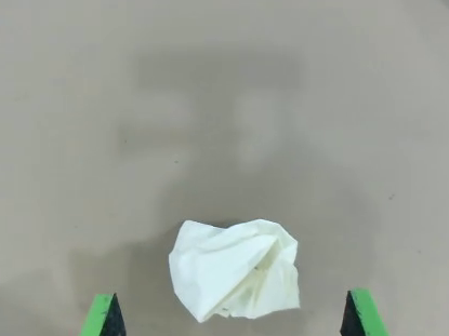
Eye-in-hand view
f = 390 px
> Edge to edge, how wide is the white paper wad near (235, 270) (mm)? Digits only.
56
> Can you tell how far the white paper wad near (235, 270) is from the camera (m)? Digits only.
0.162
